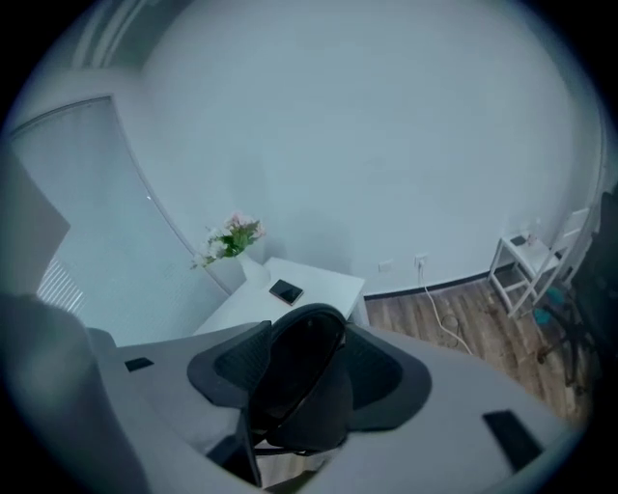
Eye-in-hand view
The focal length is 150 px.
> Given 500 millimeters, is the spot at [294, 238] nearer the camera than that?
no
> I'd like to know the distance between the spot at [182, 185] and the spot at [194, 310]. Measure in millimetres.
about 904 millimeters
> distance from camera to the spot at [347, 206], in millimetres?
about 767 millimeters
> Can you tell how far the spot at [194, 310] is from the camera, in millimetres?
about 805 millimeters
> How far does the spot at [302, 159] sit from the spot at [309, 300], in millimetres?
about 659 millimeters
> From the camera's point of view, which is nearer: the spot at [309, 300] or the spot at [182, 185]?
the spot at [309, 300]
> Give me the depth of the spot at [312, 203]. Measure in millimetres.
about 798 millimeters
